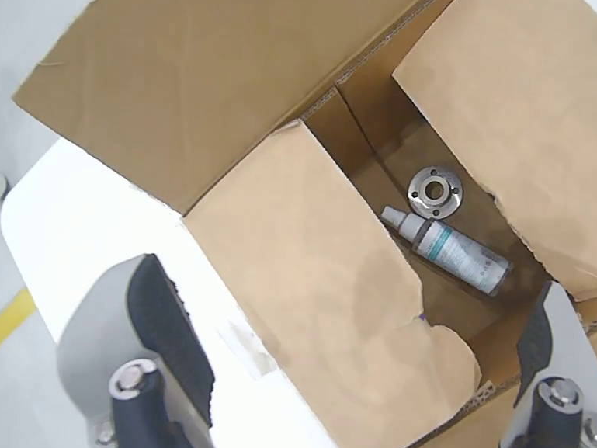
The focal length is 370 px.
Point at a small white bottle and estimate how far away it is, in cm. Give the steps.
Location: (448, 250)
Edges: (383, 211), (504, 281)
Size in pixels = sqrt((504 - 383)**2 + (281 - 211)**2) = 140 px
Actual size ~ 13.8 cm
Depth = focal length * actual size / size in pixels = 370 * 13.8 / 140 = 36.5 cm
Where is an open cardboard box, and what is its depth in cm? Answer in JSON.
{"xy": [570, 144], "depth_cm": 23.8}
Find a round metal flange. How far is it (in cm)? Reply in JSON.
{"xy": [435, 189], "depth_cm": 39.6}
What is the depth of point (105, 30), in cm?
19.6
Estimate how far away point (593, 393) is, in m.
0.086
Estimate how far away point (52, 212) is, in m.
0.510
